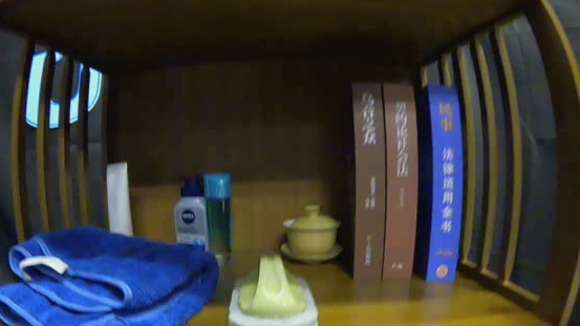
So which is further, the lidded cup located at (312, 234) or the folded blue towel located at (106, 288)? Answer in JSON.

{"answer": "lidded cup"}

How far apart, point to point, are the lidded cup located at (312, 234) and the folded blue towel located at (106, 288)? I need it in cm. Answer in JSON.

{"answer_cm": 28.2}

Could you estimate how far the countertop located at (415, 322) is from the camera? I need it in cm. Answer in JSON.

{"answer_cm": 25.5}

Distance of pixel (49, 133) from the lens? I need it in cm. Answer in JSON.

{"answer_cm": 37.5}

